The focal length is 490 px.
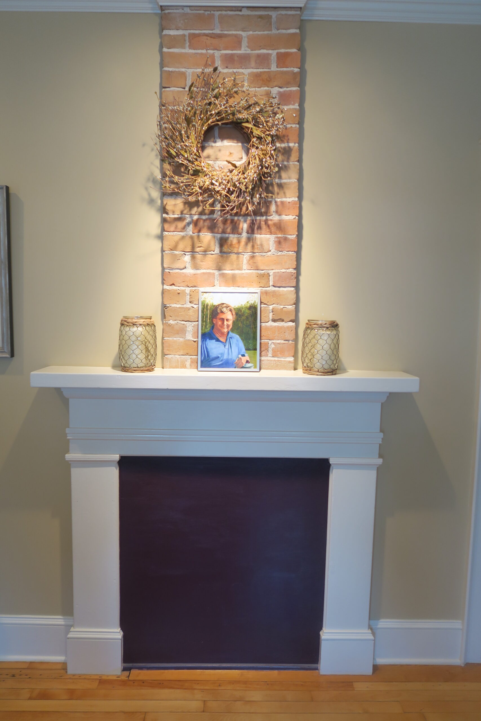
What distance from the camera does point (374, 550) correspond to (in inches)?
83.5

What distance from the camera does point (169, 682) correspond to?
78.3 inches

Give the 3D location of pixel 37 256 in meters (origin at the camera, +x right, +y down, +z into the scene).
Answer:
(-0.83, -0.43, 1.99)

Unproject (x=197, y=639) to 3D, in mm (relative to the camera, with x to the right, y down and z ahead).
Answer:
(-183, 1184, 2061)

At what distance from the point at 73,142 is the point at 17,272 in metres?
0.57

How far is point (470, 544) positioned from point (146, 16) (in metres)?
2.54

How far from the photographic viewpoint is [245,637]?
206 centimetres

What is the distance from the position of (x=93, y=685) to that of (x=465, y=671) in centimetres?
158

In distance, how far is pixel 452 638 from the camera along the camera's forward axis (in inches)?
84.4

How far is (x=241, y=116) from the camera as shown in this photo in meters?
1.83

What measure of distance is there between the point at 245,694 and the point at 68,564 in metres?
0.91

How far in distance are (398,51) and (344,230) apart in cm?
72

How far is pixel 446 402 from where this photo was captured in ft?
6.84

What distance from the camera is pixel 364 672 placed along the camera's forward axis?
2057mm

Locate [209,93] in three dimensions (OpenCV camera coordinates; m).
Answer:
(-0.12, -1.01, 1.84)

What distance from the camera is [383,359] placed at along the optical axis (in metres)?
2.05

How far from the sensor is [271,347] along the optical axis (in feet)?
6.42

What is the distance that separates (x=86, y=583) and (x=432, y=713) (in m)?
1.46
